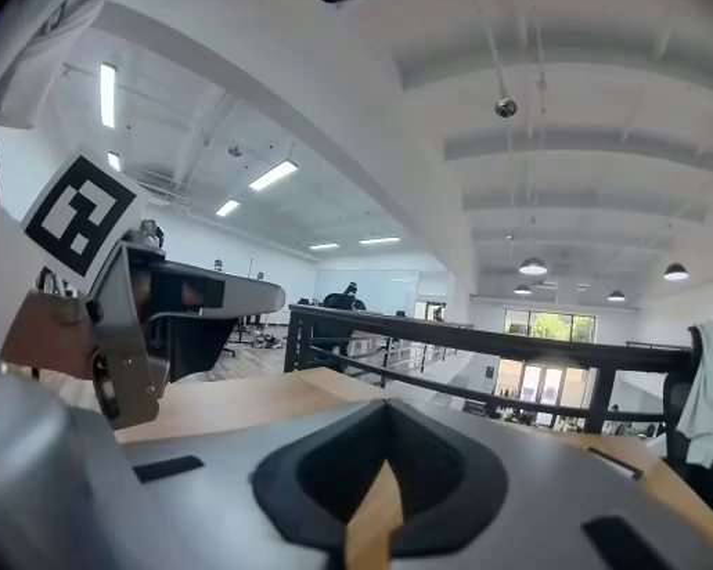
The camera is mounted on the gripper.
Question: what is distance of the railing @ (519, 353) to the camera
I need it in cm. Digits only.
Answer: 54.7

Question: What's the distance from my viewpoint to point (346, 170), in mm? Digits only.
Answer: 1664

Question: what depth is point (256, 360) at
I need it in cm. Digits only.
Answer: 309.3

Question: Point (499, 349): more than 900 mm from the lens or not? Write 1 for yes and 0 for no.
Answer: 0

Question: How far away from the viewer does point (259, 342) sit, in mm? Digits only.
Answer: 4153

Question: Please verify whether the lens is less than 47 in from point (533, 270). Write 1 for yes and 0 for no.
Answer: 0

